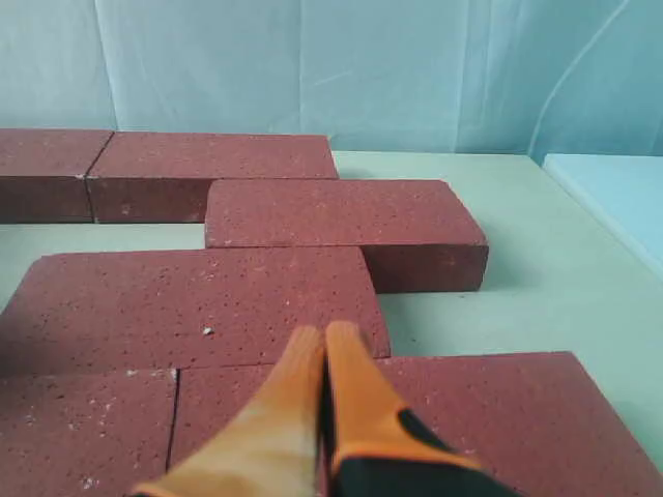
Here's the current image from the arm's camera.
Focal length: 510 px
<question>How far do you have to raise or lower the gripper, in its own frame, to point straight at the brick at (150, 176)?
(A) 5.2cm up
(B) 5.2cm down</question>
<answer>(B)</answer>
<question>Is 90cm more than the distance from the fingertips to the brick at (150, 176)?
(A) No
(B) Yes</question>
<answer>(B)</answer>
